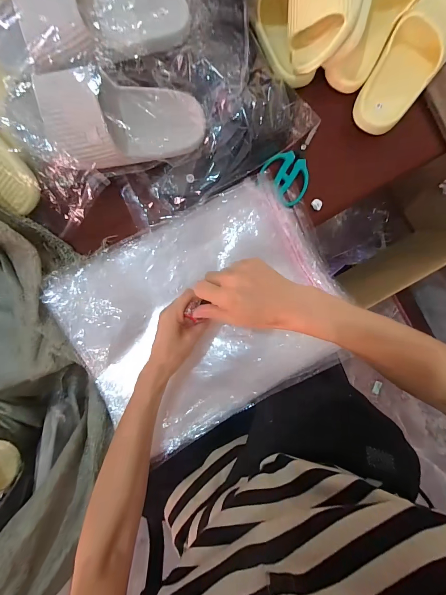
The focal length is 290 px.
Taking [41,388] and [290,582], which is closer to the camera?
[290,582]

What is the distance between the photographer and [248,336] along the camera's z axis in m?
0.459

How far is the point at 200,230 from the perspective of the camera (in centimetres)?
47.2

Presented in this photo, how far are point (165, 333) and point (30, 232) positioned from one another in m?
0.263

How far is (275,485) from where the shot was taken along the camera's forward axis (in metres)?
0.308

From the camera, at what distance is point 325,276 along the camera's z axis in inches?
19.94

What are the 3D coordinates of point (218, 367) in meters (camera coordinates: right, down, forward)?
(-0.008, 0.109, 0.453)

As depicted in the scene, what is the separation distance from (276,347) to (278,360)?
0.020 metres

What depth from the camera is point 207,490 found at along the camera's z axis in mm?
393

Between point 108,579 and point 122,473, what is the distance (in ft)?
0.306

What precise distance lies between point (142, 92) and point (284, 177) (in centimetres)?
25.3

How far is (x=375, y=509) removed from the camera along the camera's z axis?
0.736 ft

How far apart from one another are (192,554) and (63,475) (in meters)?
0.282

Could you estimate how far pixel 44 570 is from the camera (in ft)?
1.356

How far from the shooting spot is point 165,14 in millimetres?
401

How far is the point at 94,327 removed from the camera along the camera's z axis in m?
0.452

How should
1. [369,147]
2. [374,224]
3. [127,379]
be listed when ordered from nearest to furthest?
[127,379], [369,147], [374,224]

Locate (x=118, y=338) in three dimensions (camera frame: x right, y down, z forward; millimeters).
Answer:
(-167, 66, 463)

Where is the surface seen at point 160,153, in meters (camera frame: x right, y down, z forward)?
(-0.095, -0.216, 0.439)

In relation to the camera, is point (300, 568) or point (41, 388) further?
point (41, 388)

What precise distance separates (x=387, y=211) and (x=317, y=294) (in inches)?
26.65

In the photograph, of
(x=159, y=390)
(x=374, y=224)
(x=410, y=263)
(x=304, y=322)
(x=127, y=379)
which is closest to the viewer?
(x=304, y=322)

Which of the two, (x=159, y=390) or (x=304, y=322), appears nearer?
(x=304, y=322)
